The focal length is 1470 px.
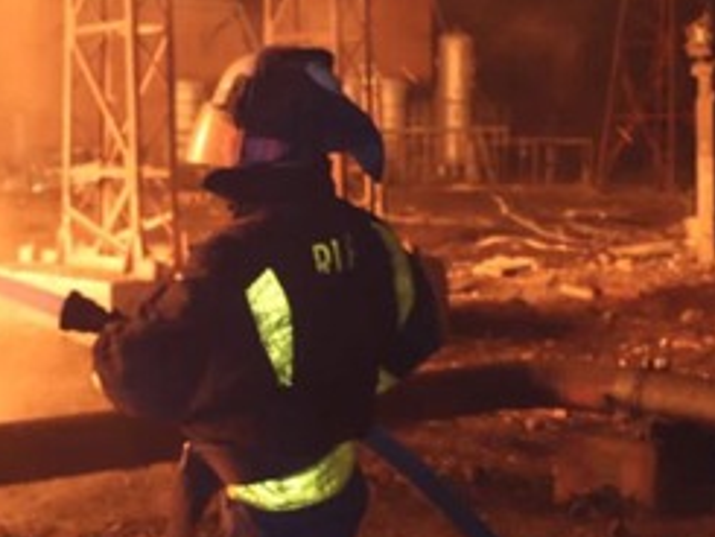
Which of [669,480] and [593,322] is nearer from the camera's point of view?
[669,480]

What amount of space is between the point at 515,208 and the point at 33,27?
37.2ft

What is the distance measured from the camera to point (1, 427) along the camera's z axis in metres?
5.14

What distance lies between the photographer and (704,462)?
6.88 meters

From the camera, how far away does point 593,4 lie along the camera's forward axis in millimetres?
41622

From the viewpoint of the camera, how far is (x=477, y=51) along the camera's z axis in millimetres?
40903

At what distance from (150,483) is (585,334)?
6588mm

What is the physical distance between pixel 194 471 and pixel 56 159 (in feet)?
85.9

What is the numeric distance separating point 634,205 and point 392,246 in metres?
23.8

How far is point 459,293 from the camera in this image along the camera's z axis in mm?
16392

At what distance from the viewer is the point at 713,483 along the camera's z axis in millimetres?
6922

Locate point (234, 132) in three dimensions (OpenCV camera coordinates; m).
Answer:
(-0.29, -0.32, 3.48)

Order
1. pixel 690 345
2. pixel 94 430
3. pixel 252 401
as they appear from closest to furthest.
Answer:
pixel 252 401 < pixel 94 430 < pixel 690 345

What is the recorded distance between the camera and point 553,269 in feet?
57.7

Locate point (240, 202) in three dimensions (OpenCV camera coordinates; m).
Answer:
(-0.28, -0.16, 3.51)

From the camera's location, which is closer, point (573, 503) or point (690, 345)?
point (573, 503)

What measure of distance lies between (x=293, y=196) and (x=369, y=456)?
18.1ft

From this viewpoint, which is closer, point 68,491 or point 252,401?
point 252,401

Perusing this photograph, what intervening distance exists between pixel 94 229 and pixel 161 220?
1.52 metres

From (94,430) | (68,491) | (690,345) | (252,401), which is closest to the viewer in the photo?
(252,401)

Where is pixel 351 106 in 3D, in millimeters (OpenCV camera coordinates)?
(-16, -389, 3588)

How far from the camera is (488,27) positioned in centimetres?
4096

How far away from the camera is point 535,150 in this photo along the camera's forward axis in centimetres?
3614
